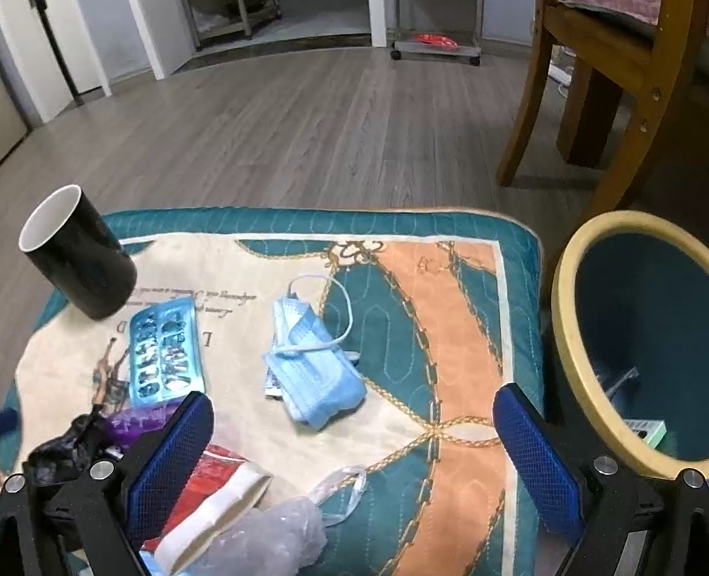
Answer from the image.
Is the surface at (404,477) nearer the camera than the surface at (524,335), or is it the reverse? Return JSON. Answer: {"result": "surface at (404,477)"}
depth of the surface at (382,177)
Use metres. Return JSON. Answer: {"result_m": 0.742}
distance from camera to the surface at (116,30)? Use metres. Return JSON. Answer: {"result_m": 1.193}
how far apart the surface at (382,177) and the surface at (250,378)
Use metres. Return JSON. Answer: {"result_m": 0.589}
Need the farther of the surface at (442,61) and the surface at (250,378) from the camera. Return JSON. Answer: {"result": "surface at (442,61)"}
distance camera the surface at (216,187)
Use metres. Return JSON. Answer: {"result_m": 0.779}
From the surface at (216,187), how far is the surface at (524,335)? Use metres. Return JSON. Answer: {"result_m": 0.748}
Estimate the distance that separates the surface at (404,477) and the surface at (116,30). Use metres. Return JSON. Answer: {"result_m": 2.175}
